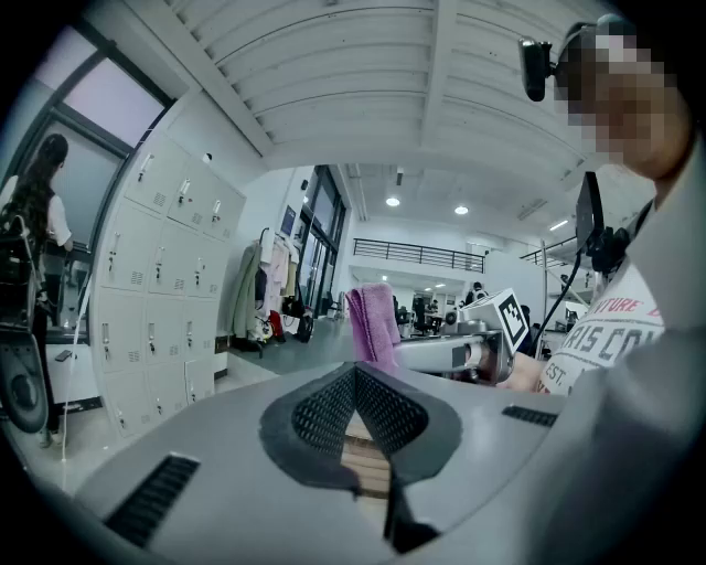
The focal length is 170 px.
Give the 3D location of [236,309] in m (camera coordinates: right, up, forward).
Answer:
(-1.267, -0.299, 1.567)

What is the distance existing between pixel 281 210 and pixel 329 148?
130.2cm

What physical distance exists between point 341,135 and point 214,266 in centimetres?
192.8

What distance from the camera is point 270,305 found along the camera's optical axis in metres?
2.048

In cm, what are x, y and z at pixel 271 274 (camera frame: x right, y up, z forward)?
(-104.4, 9.7, 198.5)

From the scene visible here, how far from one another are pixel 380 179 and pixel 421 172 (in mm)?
1393

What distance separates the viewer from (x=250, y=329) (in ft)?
5.497

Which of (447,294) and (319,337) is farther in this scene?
(447,294)

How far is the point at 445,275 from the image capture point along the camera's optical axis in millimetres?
5853

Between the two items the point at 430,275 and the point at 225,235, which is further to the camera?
the point at 430,275

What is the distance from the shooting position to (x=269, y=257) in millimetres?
1979

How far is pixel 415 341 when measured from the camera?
0.157 m

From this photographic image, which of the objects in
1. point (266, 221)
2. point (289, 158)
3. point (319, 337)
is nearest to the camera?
point (289, 158)

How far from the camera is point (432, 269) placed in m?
5.942

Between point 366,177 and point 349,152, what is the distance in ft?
13.157

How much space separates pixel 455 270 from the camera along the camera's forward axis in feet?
19.161

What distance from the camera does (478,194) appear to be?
4160mm
